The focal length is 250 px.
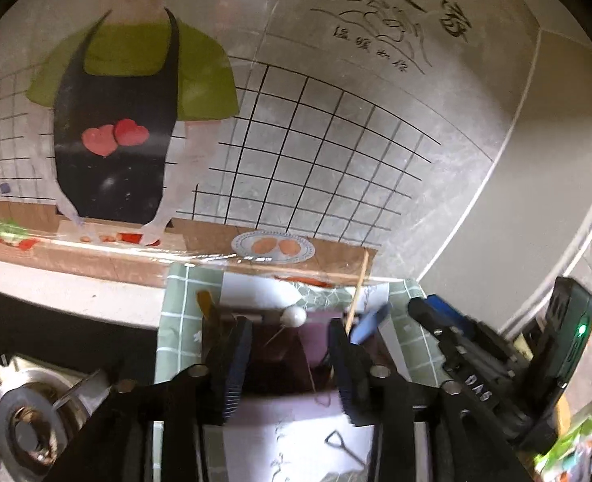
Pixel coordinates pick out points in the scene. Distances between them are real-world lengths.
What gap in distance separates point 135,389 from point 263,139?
0.242m

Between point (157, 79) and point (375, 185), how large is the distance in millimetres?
281

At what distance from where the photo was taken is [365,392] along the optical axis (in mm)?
65

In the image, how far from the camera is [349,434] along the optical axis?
0.241 m

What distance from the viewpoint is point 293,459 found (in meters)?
0.199

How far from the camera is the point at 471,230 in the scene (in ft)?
1.183

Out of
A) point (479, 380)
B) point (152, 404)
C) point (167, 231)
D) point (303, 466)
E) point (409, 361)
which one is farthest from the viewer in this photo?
point (409, 361)

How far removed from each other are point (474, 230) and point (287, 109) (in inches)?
14.32

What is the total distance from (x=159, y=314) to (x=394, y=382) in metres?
0.314

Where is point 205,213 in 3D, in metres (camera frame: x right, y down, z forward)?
(-0.108, -0.034, 0.283)

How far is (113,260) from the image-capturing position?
10.93 inches

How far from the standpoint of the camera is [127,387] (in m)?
0.059

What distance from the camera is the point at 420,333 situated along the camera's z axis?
377mm

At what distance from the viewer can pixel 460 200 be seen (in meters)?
0.353

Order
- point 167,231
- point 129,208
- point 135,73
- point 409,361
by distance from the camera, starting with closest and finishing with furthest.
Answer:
point 135,73 < point 129,208 < point 167,231 < point 409,361

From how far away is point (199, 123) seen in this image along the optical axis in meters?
0.216

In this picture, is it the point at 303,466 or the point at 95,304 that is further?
the point at 95,304

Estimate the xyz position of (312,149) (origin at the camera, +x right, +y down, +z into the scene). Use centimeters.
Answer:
(1.9, -10.1, 26.1)

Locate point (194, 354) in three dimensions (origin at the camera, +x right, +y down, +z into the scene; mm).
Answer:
(-124, 137, 263)

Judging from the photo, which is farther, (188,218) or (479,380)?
(188,218)

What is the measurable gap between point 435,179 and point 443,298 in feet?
0.735

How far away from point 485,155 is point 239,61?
1.250 feet

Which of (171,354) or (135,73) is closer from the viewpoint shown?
(135,73)
